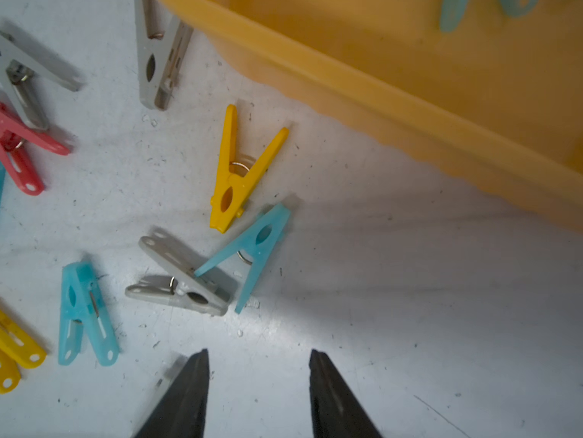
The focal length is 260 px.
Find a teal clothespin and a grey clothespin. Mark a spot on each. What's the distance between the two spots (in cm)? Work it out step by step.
Teal clothespin: at (259, 238), depth ≈ 12.6 cm
Grey clothespin: at (162, 48), depth ≈ 12.0 cm
Difference in the image plane ≈ 9.4 cm
Depth difference = 12.6 − 12.0 = 0.6 cm
Distance = √(difference in the image plane² + depth difference²) = √(9.4² + 0.6²) = 9.4 cm
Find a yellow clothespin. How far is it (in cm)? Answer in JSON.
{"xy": [234, 187], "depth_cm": 12.2}
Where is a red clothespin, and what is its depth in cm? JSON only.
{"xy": [4, 131], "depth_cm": 13.4}
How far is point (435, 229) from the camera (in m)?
0.125
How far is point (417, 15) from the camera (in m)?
0.116
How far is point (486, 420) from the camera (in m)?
0.131
